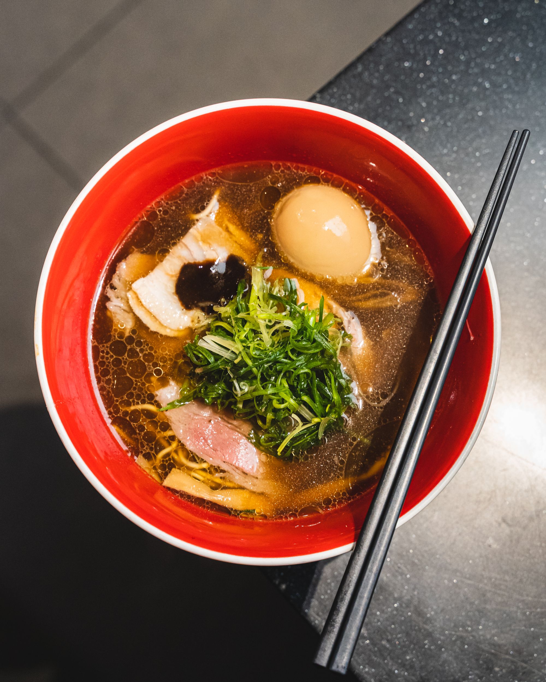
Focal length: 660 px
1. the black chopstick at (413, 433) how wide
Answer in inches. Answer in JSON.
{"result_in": 0.3}
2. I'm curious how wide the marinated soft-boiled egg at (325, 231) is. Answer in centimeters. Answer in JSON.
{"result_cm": 4.0}
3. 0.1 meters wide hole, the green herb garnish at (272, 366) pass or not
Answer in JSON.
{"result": true}
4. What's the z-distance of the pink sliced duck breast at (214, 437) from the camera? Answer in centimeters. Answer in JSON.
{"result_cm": 30.1}
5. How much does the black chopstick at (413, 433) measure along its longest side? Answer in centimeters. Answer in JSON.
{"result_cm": 20.6}
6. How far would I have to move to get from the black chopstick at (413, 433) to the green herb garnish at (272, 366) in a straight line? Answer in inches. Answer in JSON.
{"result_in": 2.9}
